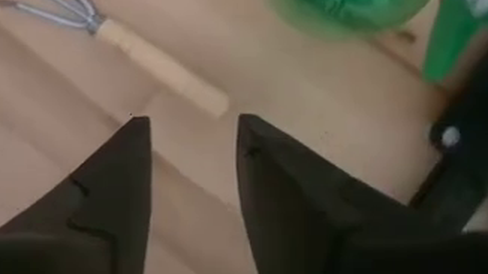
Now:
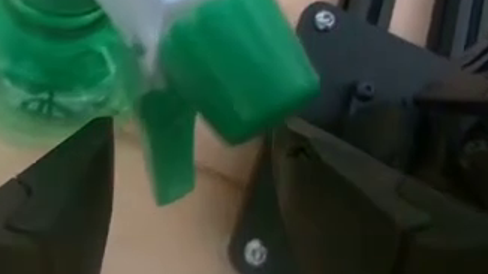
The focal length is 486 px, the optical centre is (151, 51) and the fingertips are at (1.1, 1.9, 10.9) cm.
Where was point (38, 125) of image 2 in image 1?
[323, 17]
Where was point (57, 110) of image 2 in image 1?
[343, 11]
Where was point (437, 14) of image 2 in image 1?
out of view
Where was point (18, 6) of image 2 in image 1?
out of view
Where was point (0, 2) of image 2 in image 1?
out of view
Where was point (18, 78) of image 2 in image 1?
out of view
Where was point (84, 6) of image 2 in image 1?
out of view
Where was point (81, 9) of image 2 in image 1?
out of view
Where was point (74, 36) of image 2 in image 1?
out of view
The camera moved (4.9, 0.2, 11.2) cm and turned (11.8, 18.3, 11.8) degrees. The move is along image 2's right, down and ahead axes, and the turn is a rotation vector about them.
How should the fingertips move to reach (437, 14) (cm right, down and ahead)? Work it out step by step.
In image 1: out of view, so can't triangulate
Depth ≈ 24.7 cm
Right of the camera ≈ 14.7 cm
Down from the camera ≈ -1.9 cm
Offset = (right, down, depth) - fingertips = (14.7, -1.9, 24.7) - (1.1, 1.9, 10.9) = (13.6, -3.8, 13.8) cm
Between the fingers? no
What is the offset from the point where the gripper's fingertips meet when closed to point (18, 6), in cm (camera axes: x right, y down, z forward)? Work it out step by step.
In image 1: out of view, so can't triangulate
Depth ≈ 12.6 cm
Right of the camera = (x - centre x) * depth / focal length = (18 - 151) * 12.6 / 486 = -3.4 cm
Down from the camera = (y - centre y) * depth / focal length = (6 - 51) * 12.6 / 486 = -1.2 cm
Offset = (right, down, depth) - fingertips = (-3.4, -1.2, 12.6) - (1.1, 1.9, 10.9) = (-4.5, -3.1, 1.7) cm
Between the fingers? no
